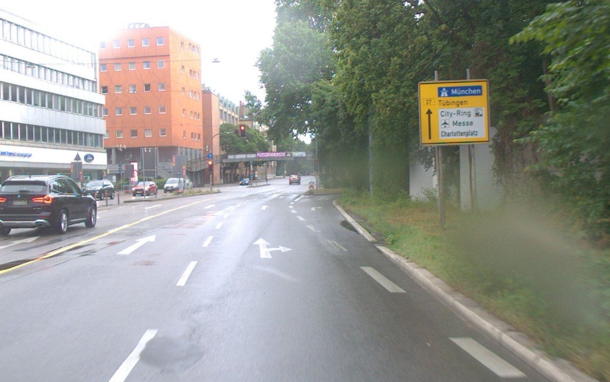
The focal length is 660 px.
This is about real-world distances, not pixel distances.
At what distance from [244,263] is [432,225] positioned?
22.5 feet

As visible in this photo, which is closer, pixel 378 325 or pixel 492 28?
pixel 378 325

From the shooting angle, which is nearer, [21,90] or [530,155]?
[530,155]

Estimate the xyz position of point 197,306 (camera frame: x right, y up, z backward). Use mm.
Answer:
(-1346, -1377, -8316)

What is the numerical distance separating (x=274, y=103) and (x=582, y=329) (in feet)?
240

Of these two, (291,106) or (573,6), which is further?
(291,106)

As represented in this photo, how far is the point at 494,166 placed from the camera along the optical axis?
73.4 ft

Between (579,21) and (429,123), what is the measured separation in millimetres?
8160

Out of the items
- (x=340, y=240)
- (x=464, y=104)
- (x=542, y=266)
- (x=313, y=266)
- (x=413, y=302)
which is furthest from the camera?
(x=340, y=240)

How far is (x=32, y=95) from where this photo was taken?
67071mm

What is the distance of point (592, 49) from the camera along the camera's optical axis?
8206 mm

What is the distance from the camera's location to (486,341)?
6875 mm

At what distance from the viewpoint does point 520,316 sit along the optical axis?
6668 mm

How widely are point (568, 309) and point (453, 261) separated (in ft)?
16.6

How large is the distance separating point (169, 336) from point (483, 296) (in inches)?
151

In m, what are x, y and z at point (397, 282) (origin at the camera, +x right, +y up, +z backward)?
(1.51, -1.42, -10.78)

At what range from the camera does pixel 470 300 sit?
334 inches

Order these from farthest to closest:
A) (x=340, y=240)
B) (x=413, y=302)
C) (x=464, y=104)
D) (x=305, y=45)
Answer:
(x=305, y=45) > (x=340, y=240) > (x=464, y=104) > (x=413, y=302)

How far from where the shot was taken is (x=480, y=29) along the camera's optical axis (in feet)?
65.0

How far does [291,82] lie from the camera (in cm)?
7381

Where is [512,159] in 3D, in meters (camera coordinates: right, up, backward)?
(5.57, 0.81, -17.81)

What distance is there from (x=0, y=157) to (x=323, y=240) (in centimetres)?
5233

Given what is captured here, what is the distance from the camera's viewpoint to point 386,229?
19793 mm
